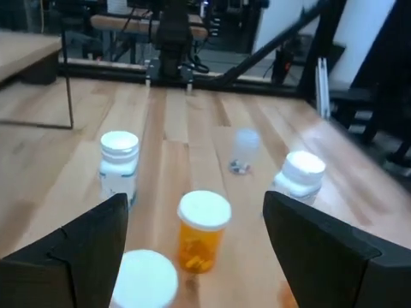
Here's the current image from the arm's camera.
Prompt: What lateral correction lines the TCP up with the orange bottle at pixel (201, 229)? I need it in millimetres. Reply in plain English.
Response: The horizontal offset in the image from the tool tip to the orange bottle at pixel (201, 229) is 15 millimetres right.

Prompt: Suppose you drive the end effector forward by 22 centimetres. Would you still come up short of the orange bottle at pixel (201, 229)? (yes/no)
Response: no

